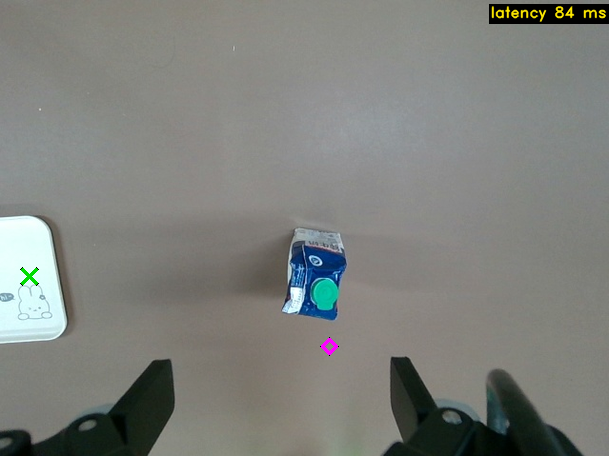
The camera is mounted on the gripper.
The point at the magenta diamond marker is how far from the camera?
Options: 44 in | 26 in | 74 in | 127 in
26 in
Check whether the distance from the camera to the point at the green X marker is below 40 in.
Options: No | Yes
Yes
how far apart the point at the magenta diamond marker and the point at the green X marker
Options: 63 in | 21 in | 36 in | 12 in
21 in
